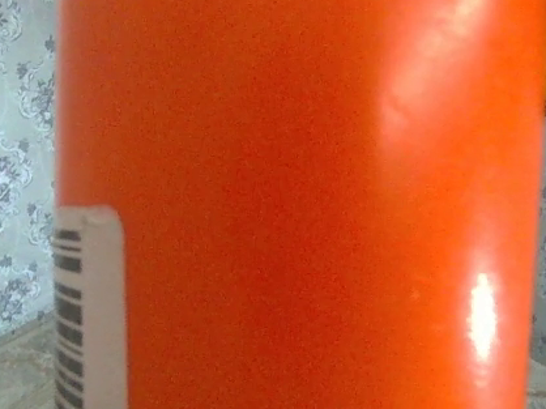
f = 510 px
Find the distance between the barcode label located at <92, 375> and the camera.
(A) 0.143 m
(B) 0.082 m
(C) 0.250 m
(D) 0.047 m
D
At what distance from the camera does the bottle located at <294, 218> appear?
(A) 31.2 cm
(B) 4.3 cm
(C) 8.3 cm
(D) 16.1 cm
B
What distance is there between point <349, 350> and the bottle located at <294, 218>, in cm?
1.2 cm
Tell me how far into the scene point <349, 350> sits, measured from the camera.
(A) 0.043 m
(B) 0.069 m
A
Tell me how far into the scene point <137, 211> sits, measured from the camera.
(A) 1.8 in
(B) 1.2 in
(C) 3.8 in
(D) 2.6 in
A
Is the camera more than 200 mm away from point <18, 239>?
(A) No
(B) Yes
B
